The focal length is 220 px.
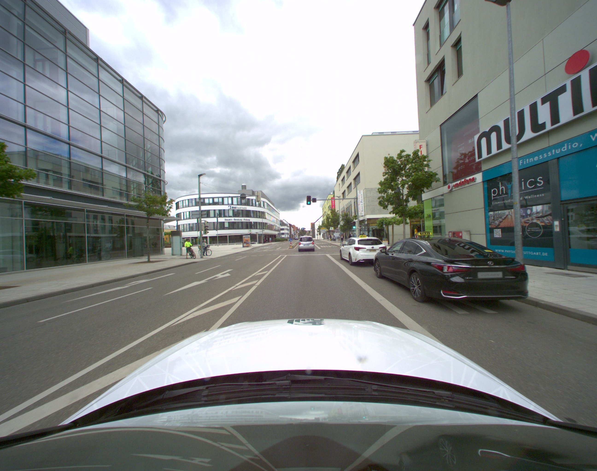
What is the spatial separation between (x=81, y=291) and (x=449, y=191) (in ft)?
58.7

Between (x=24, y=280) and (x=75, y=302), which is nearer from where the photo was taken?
(x=75, y=302)

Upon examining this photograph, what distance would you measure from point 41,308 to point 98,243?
1765 centimetres

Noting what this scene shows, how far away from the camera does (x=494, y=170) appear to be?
9900 mm

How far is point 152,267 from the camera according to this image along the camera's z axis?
14.2 metres

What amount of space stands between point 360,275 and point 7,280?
16170mm

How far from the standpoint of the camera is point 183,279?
30.0 feet

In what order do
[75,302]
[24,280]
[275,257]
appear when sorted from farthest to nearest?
[275,257]
[24,280]
[75,302]

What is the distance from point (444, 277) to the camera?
4296 millimetres

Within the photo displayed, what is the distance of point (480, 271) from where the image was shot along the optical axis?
4.20 meters

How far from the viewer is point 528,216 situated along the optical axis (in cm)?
851

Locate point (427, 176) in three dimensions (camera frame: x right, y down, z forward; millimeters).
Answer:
(6769, -3110, 12127)

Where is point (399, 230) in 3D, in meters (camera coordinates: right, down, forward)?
(13.53, -0.55, 31.08)

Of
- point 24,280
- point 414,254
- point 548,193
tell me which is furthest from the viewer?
point 24,280

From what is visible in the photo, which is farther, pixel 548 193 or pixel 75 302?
pixel 548 193

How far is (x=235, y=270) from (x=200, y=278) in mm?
1917

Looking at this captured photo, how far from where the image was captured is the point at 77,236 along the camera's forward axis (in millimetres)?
40450

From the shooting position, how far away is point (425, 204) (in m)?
15.8

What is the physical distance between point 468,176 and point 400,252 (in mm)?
8540

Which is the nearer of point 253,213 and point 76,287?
point 76,287

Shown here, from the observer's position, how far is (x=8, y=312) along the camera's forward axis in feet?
19.2

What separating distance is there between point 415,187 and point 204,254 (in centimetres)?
2109

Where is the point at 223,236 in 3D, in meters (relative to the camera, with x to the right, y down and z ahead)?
(-27.02, 0.67, 76.53)
